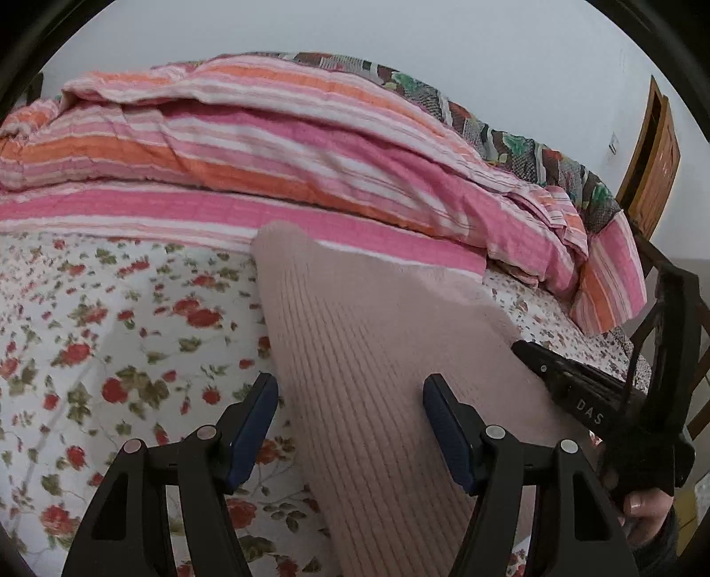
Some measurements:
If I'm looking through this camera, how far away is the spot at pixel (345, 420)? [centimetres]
About 11.0 cm.
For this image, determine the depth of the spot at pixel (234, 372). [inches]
About 6.1 in.
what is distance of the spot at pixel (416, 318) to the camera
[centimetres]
About 18.1 cm.
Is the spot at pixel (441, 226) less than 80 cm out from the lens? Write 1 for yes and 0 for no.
1
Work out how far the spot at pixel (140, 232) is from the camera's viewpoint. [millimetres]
About 217 mm.
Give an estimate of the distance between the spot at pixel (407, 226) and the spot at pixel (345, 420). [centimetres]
About 32.7 cm.
